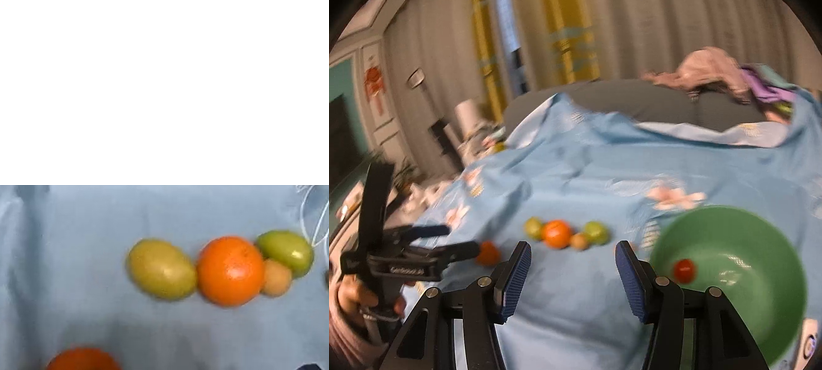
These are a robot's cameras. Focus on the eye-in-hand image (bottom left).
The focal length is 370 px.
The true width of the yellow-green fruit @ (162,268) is 3.4 centimetres.
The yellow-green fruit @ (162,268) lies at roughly 22.1 centimetres from the camera.
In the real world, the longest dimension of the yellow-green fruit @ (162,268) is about 4.8 centimetres.
